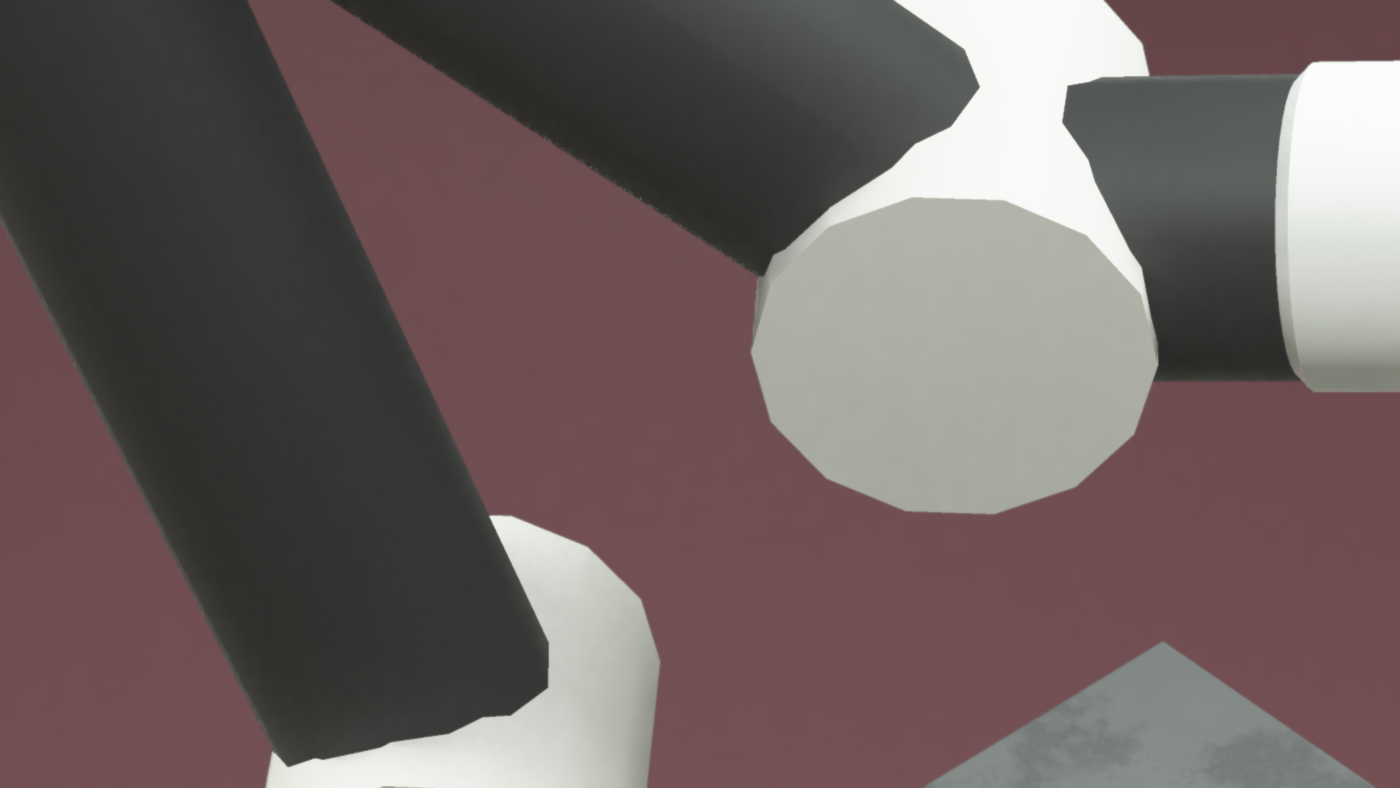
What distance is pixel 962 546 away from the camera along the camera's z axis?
104.76 inches

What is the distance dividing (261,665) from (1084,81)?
20.3cm

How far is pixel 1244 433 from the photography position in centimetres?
273.0

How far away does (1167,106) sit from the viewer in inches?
43.42

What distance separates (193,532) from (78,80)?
0.365 feet

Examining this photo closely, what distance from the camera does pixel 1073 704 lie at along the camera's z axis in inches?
56.32

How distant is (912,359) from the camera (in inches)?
43.32

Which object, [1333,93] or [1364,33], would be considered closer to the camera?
[1333,93]

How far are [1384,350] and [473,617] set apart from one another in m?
0.19

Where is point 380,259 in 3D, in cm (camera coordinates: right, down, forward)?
(-16.3, -6.9, 284.1)

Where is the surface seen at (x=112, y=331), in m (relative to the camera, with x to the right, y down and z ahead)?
(-0.113, -0.012, 1.068)

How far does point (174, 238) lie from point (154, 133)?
2.3cm

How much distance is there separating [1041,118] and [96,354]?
0.19 meters

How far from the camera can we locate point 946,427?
111.0 cm

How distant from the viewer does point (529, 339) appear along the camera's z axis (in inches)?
109.77

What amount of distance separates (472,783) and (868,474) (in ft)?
0.33

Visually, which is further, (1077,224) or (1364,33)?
(1364,33)

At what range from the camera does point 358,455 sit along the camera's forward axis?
109.3 centimetres

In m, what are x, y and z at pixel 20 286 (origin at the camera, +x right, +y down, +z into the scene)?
(-0.344, -0.054, 2.822)

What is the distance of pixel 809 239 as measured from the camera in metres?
1.09
